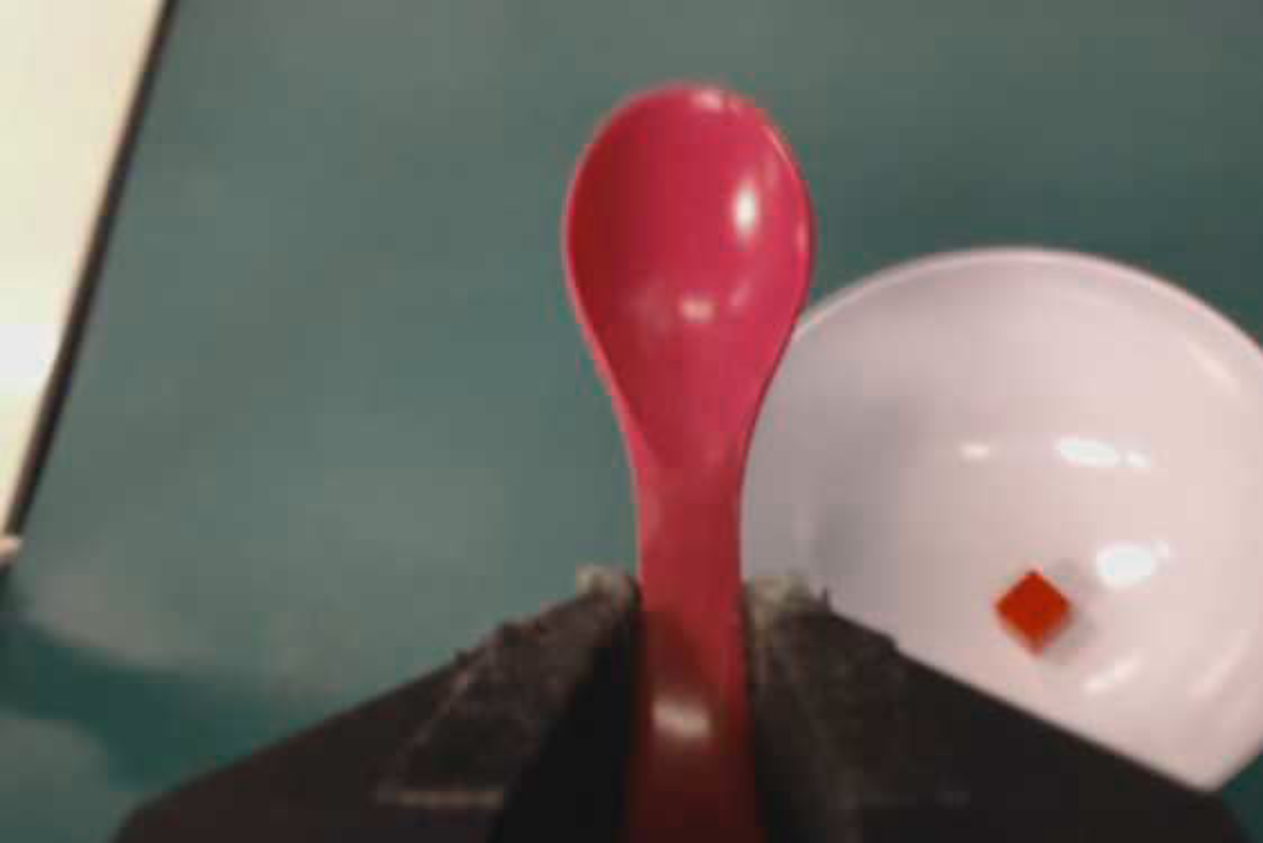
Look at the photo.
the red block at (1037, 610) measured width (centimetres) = 2
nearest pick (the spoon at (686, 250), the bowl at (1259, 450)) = spoon
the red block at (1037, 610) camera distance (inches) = 15
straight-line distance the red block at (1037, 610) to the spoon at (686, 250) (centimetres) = 24
